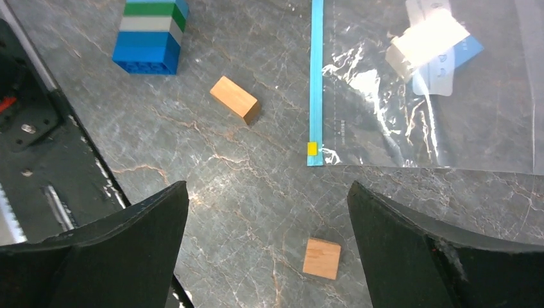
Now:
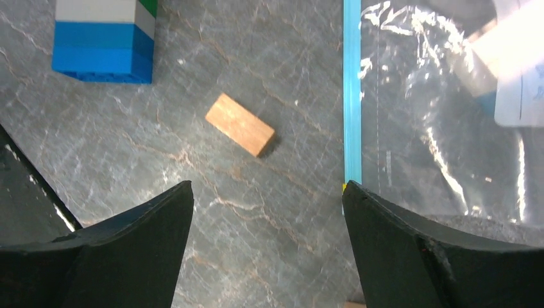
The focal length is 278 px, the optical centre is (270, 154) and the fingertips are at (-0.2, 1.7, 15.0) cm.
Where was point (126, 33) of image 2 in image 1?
[162, 37]
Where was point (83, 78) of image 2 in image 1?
[130, 69]
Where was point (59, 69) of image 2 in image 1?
[115, 59]
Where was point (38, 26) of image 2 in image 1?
[105, 39]
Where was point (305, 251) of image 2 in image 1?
[278, 195]
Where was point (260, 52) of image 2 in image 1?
[252, 54]
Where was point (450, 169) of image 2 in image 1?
[389, 133]
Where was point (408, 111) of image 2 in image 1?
[358, 93]
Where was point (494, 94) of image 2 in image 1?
[413, 75]
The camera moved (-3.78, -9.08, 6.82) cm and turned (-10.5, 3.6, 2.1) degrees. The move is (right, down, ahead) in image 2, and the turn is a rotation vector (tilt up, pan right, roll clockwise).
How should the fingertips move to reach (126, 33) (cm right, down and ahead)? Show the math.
In image 1: (162, 37)
Lens distortion: small
With the camera's turn undone = (162, 37) rotated by (10.5, -3.6, -2.1) degrees = (123, -28)
Parallax in y = -28 - 33 = -61 px
Pixels from centre = -28 - 154 = -182 px
Depth = (focal length × move down - pixels from centre × move ahead) / parallax = (278 × (-9.08) - (-182) × 6.82) / (-61) = (-2524.24 - (-1241.24)) / (-61) = -1283 / (-61) = 21.0 cm
Right of the camera ≈ -11.0 cm
Down from the camera ≈ -9.3 cm
From the fingertips = (right, down, depth) - fingertips = (-11.0, -9.3, 21.0) - (-0.2, 1.7, 15.0) = (-10.8, -11.0, 6.0) cm
Would the fingertips close on that exact spot? no
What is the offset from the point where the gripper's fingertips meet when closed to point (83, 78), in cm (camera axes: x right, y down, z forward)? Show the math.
In image 1: (130, 69)
Lens distortion: small
With the camera's turn undone = (130, 69) rotated by (10.5, -3.6, -2.1) degrees = (91, 11)
Parallax in y = 11 - 78 = -67 px
Pixels from centre = 11 - 154 = -143 px
Depth = (focal length × move down - pixels from centre × move ahead) / parallax = (278 × (-9.08) - (-143) × 6.82) / (-67) = (-2524.24 - (-975.26)) / (-67) = -1548.98 / (-67) = 23.1 cm
Right of the camera ≈ -15.7 cm
Down from the camera ≈ -6.4 cm
From the fingertips = (right, down, depth) - fingertips = (-15.7, -6.4, 23.1) - (-0.2, 1.7, 15.0) = (-15.5, -8.1, 8.1) cm
Would the fingertips close on that exact spot? no
